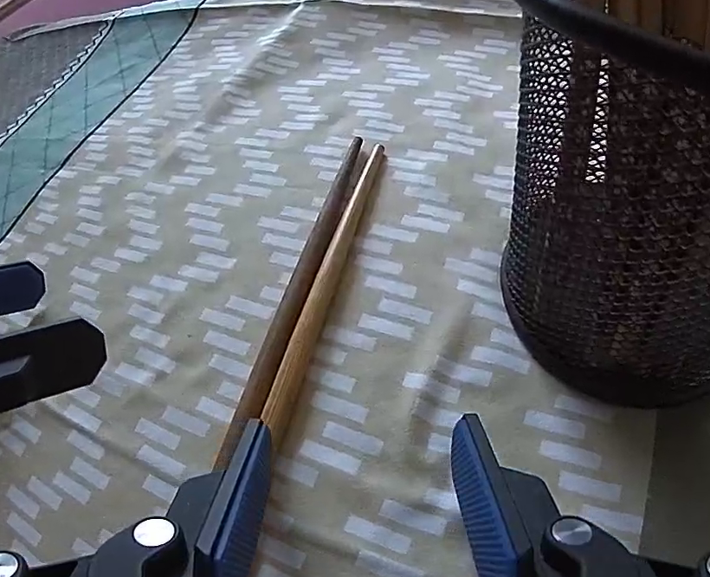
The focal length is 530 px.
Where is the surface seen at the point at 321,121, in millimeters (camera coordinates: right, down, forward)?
(-14, -72, 222)

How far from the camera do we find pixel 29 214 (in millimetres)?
223

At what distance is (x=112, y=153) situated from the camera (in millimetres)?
237

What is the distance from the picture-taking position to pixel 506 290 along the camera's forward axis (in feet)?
0.495

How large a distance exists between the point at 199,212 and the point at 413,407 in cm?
11.5

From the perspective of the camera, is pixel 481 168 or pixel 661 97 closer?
pixel 661 97

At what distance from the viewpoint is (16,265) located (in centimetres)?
16.9

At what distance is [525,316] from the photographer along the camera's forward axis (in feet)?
0.459

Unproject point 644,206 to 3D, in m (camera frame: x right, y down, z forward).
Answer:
(0.052, -0.015, 0.084)

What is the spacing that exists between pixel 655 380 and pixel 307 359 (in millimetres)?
95

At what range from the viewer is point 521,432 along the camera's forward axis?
0.127 m

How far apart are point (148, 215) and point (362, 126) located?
9.5 cm

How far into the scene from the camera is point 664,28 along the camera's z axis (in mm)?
100

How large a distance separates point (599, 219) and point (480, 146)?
110 mm

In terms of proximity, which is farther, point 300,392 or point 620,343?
point 300,392

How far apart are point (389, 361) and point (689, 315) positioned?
3.17 inches

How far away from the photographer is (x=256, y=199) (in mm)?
197

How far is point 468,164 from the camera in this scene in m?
0.191

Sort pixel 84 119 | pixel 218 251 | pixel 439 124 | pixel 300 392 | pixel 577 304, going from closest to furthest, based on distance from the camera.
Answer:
pixel 577 304 → pixel 300 392 → pixel 218 251 → pixel 439 124 → pixel 84 119

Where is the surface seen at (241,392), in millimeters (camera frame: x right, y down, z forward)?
(-33, 30, 147)

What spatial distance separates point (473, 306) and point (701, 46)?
0.317 ft

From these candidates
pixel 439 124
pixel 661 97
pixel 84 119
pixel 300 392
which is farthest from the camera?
pixel 84 119

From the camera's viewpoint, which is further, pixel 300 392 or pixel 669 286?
pixel 300 392
